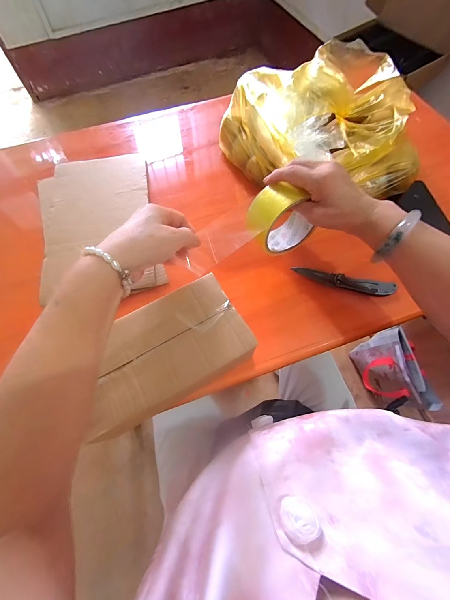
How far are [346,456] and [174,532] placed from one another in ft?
0.53

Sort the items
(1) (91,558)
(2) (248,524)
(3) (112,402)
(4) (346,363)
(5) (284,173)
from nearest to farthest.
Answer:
(2) (248,524) → (3) (112,402) → (5) (284,173) → (1) (91,558) → (4) (346,363)

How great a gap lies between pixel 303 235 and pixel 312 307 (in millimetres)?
108

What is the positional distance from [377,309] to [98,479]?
100.3 centimetres

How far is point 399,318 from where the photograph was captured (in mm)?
379

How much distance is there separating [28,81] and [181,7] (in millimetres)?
1140

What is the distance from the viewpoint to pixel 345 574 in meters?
0.17

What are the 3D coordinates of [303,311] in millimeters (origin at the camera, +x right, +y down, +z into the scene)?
(117, 17, 384)

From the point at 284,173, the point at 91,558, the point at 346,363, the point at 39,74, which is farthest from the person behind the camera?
the point at 39,74

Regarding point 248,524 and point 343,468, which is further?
point 343,468

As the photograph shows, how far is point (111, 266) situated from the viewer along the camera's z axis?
212mm

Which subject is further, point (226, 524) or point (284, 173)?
point (284, 173)

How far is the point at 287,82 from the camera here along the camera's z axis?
1.267 feet

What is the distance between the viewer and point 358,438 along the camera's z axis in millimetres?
246

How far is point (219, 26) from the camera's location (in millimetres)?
1862

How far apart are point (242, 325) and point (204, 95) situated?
7.031 ft

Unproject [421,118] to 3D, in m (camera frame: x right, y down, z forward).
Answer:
(0.427, -0.398, 0.570)

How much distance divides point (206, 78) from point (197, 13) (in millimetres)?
404

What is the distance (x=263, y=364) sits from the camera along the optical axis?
354mm

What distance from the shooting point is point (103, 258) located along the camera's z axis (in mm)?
208

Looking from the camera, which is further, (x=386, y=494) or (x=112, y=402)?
(x=112, y=402)

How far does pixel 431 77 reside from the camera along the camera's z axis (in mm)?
986

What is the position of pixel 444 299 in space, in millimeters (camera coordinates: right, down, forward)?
(234, -1, 280)
